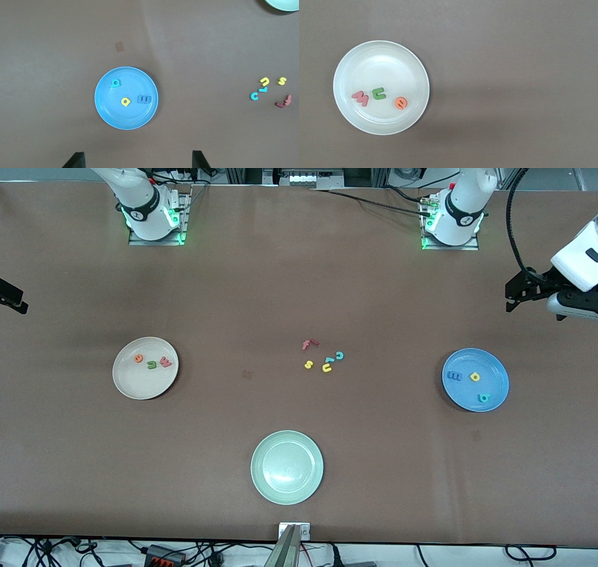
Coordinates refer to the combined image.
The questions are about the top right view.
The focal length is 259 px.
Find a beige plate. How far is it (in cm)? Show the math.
Position in the image: (384, 58)
Edge pixels: (333, 88), (429, 88)
Span in the image = 429 − 333 = 96 px
Real span ≈ 19.8 cm
Distance = focal length × real span / span in the image = 259 × 19.8 / 96 = 53.4 cm
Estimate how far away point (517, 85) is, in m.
0.552
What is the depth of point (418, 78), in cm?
54.4
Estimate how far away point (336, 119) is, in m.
0.567
